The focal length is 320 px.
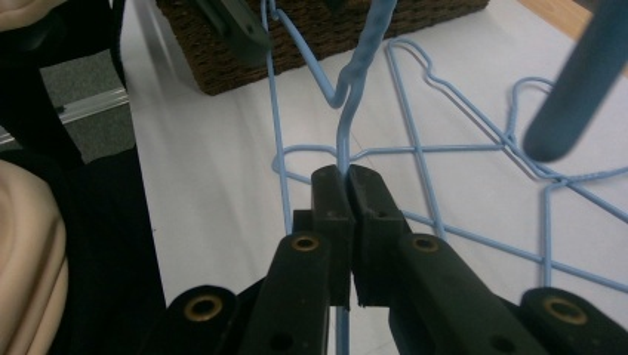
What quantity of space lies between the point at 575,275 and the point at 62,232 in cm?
45.2

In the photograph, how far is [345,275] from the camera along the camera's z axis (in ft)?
0.260

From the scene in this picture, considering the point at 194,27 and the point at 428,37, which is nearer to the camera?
the point at 194,27

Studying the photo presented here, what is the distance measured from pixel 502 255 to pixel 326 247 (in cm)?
23.6

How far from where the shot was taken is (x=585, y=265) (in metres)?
0.244

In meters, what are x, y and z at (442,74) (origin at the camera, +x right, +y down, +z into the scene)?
(0.142, -0.113, 0.354)

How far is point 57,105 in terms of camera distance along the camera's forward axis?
132.4 cm

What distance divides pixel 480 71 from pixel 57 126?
1.932ft

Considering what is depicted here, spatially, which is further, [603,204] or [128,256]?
[128,256]

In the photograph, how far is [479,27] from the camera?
15.41 inches

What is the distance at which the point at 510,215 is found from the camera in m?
0.267

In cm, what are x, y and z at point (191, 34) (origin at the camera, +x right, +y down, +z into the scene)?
(-10.8, -12.7, 28.5)

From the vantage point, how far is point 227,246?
0.861 ft

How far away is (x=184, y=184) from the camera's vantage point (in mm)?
294

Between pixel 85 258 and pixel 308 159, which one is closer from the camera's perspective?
pixel 308 159

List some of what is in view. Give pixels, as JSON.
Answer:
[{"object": "wire", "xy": [356, 82]}]

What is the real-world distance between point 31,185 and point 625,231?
52.9cm

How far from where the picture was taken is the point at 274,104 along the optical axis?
1.082 ft
